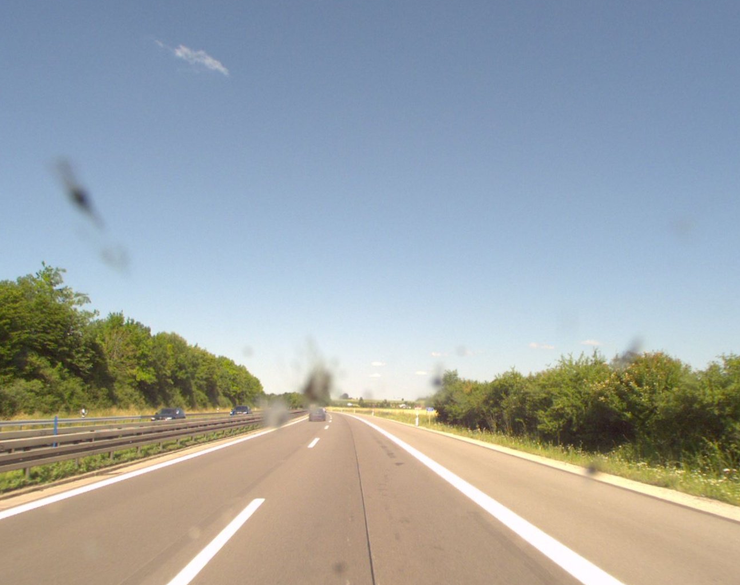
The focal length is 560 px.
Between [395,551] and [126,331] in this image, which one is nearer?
[395,551]

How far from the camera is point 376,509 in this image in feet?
25.2

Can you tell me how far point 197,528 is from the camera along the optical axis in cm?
650

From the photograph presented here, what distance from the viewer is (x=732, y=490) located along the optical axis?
9.11 metres

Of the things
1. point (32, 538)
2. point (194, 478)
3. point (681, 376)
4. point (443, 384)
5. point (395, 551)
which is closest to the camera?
point (395, 551)

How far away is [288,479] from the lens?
11.1 m

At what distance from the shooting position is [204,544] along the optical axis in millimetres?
5696

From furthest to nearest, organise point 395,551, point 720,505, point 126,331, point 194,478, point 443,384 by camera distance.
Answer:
point 126,331 > point 443,384 > point 194,478 > point 720,505 > point 395,551

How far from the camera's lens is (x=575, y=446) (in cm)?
1967

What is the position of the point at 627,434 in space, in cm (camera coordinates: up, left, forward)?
(-458, -834, 1791)

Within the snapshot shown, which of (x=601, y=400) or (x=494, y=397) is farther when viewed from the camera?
(x=494, y=397)

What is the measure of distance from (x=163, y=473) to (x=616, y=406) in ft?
42.7

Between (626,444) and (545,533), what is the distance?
13.6 metres

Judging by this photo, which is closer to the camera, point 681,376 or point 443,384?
point 681,376

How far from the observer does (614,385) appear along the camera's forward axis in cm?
1710

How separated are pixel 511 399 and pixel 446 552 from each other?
24.5 meters

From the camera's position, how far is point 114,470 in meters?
13.4

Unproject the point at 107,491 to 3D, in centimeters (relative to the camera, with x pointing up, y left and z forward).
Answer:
(-359, 485, 953)

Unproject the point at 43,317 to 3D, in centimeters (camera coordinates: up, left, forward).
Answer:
(-213, 2720, 4530)

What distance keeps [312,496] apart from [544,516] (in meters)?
3.75

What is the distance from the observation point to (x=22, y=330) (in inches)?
1616

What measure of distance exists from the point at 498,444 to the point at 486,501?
45.0ft

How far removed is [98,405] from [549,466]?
49.6 meters
